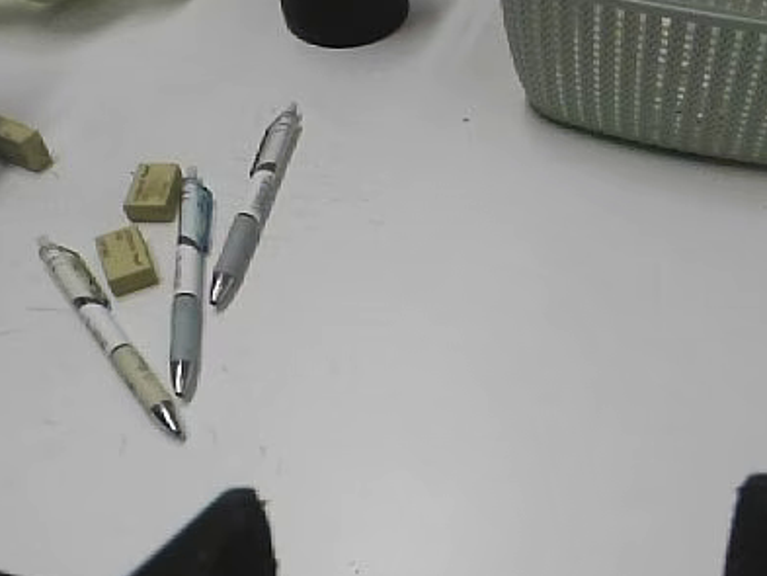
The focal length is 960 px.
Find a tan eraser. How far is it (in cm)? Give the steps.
Position in the image: (125, 258)
Opposite edges: (103, 268), (149, 252)
Size in pixels = sqrt((149 - 103)**2 + (268 - 252)**2) = 49 px
Physical size ~ 2.2 cm
Distance = focal length * physical size / size in pixels = 960 * 2.2 / 49 = 43.1 cm
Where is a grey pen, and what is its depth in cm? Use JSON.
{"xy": [282, 137], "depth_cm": 51.1}
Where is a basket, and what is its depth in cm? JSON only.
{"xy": [701, 36], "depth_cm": 43.6}
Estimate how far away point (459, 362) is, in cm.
42.3
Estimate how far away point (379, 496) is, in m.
0.38
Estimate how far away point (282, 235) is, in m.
0.47
